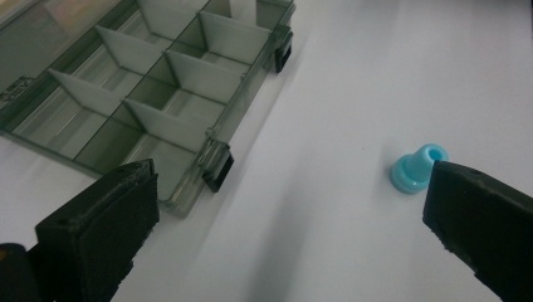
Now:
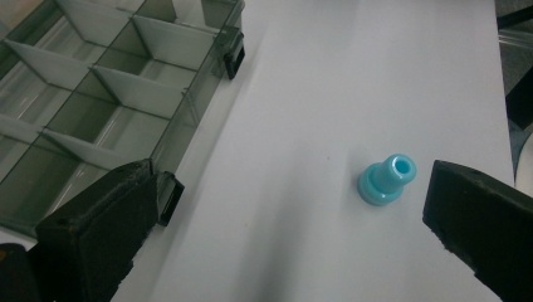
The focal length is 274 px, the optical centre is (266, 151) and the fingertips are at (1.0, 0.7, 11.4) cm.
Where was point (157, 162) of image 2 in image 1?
[217, 133]
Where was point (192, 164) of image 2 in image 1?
[241, 142]
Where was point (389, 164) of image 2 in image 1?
[423, 152]
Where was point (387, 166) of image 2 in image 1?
[420, 155]
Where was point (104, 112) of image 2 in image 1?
[167, 93]
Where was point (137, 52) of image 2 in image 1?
[197, 44]
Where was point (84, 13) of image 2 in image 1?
[156, 7]
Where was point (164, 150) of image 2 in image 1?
[223, 124]
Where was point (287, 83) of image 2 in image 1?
[328, 80]
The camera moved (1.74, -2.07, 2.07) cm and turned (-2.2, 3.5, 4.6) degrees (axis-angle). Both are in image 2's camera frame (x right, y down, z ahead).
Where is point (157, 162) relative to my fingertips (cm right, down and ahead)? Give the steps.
Match in image 1: (217, 133)
Lens distortion: small
With the camera's turn undone = (217, 133) rotated by (2.2, -3.5, -4.6) degrees = (198, 127)
Parallax in x = 198 - 157 = 41 px
Pixels from centre = 198 - 266 = -68 px
Depth = (focal length × move right - pixels from centre × move ahead) / parallax = (274 × 1.74 - (-68) × 2.07) / 41 = (476.76 - (-140.76)) / 41 = 617.52 / 41 = 15.1 cm
Right of the camera = (x - centre x) × depth / focal length = (157 - 266) × 15.1 / 274 = -6.0 cm
Down from the camera = (y - centre y) × depth / focal length = (162 - 151) × 15.1 / 274 = 0.6 cm
Offset = (right, down, depth) - fingertips = (-6.0, 0.6, 15.1) - (1.0, 0.7, 11.4) = (-7.0, -0.1, 3.7) cm
Between the fingers? no
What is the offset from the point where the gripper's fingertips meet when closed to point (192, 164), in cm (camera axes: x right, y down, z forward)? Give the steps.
Match in image 1: (241, 142)
Lens distortion: small
With the camera's turn undone = (241, 142) rotated by (2.2, -3.5, -4.6) degrees = (223, 134)
Parallax in x = 223 - 192 = 31 px
Pixels from centre = 223 - 266 = -43 px
Depth = (focal length × move right - pixels from centre × move ahead) / parallax = (274 × 1.74 - (-43) × 2.07) / 31 = (476.76 - (-89.01)) / 31 = 565.77 / 31 = 18.3 cm
Right of the camera = (x - centre x) × depth / focal length = (192 - 266) × 18.3 / 274 = -4.9 cm
Down from the camera = (y - centre y) × depth / focal length = (164 - 151) × 18.3 / 274 = 0.9 cm
Offset = (right, down, depth) - fingertips = (-4.9, 0.9, 18.3) - (1.0, 0.7, 11.4) = (-5.9, 0.2, 6.9) cm
Between the fingers? no
